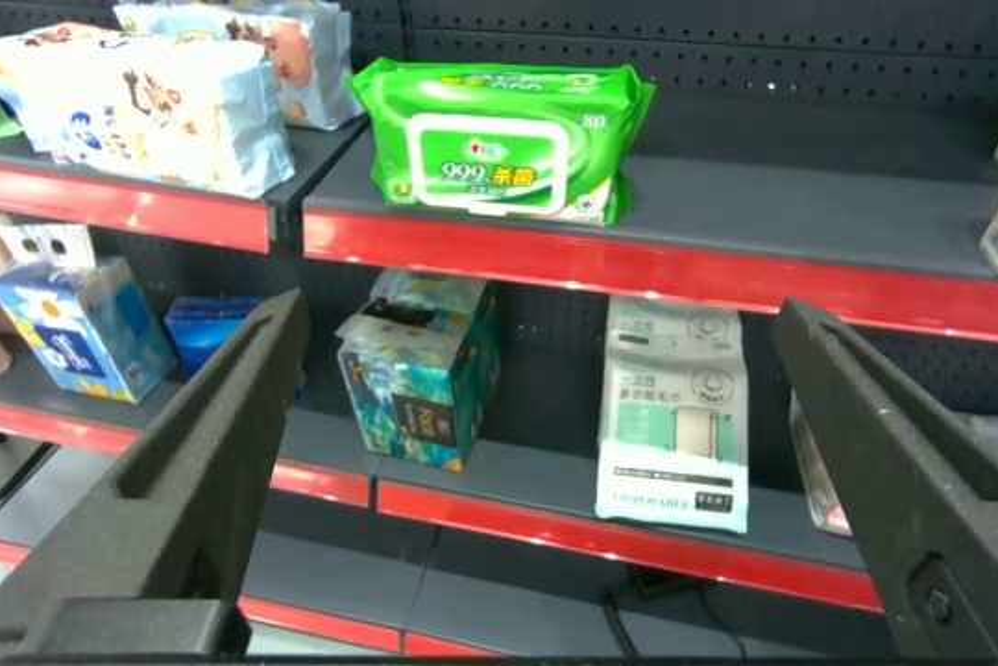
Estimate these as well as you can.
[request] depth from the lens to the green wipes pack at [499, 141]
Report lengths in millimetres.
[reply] 418 millimetres from the camera.
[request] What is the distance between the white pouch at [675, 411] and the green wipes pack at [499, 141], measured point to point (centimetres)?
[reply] roughly 41.6 centimetres
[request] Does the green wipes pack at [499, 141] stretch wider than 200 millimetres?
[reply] No.
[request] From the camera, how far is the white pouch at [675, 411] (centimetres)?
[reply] Approximately 70.8 centimetres.
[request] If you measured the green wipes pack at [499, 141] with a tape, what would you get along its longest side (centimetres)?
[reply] 18.1 centimetres or so.
